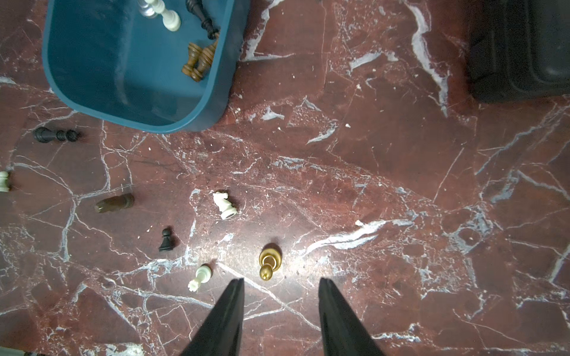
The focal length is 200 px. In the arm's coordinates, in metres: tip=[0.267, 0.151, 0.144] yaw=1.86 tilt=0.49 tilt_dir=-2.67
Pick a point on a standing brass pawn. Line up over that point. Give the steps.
Standing brass pawn: at (270, 260)
Where the gripper would land: (291, 225)
Gap right in the picture ≈ -0.023 m
Gap up in the picture ≈ -0.034 m
Picture right, in the arm's axes = (cos(yaw), sin(yaw)) = (cos(1.86), sin(1.86)) = (-0.285, 0.958)
Picture up, in the arm's axes = (-sin(yaw), cos(yaw)) = (-0.958, -0.285)
Move = gap right × picture right + gap up × picture up = -0.023 × (-0.285, 0.958) + (-0.034) × (-0.958, -0.285) = (0.039, -0.012) m
New position = tip + move = (0.267, 0.151) + (0.039, -0.012) = (0.306, 0.139) m
Length of the move = √(0.039² + (-0.012)²) = 0.041 m
Lined up to begin with (within 0.02 m)? 0.041 ≥ 0.02, so no
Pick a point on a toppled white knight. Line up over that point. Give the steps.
Toppled white knight: at (223, 205)
Where the gripper would land: (291, 225)
Gap right in the picture ≈ -0.076 m
Gap up in the picture ≈ 0.022 m
Picture right, in the arm's axes = (cos(yaw), sin(yaw)) = (cos(1.86), sin(1.86)) = (-0.285, 0.958)
Picture up, in the arm's axes = (-sin(yaw), cos(yaw)) = (-0.958, -0.285)
Move = gap right × picture right + gap up × picture up = -0.076 × (-0.285, 0.958) + 0.022 × (-0.958, -0.285) = (0.001, -0.079) m
New position = tip + move = (0.267, 0.151) + (0.001, -0.079) = (0.268, 0.072) m
Length of the move = √(0.001² + (-0.079)²) = 0.079 m
Lined up to begin with (within 0.02 m)? 0.079 ≥ 0.02, so no
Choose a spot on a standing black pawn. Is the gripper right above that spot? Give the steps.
Standing black pawn: at (166, 241)
Where the gripper would land: (291, 225)
Gap right in the picture ≈ -0.146 m
Gap up in the picture ≈ -0.020 m
Picture right, in the arm's axes = (cos(yaw), sin(yaw)) = (cos(1.86), sin(1.86)) = (-0.285, 0.958)
Picture up, in the arm's axes = (-sin(yaw), cos(yaw)) = (-0.958, -0.285)
Move = gap right × picture right + gap up × picture up = -0.146 × (-0.285, 0.958) + (-0.020) × (-0.958, -0.285) = (0.061, -0.134) m
New position = tip + move = (0.267, 0.151) + (0.061, -0.134) = (0.328, 0.017) m
Length of the move = √(0.061² + (-0.134)²) = 0.147 m
Lined up (within 0.02 m)? 0.147 ≥ 0.02, so no
